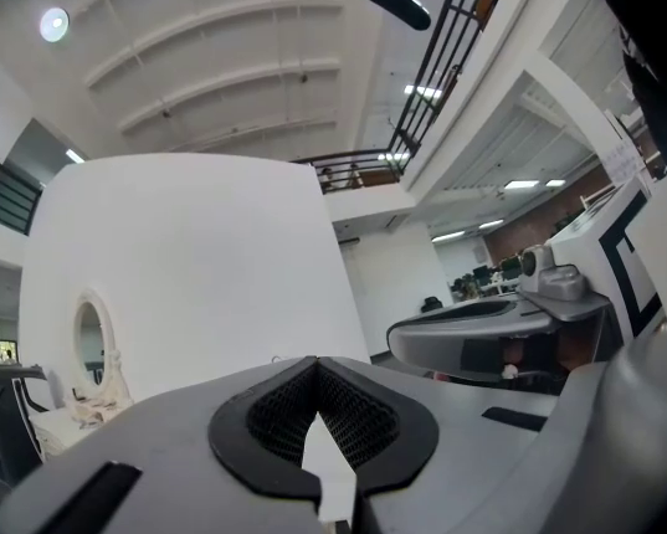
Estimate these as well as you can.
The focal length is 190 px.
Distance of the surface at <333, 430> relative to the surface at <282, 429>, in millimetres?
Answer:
~31 millimetres
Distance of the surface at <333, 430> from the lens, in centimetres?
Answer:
I'd estimate 8.4 centimetres.
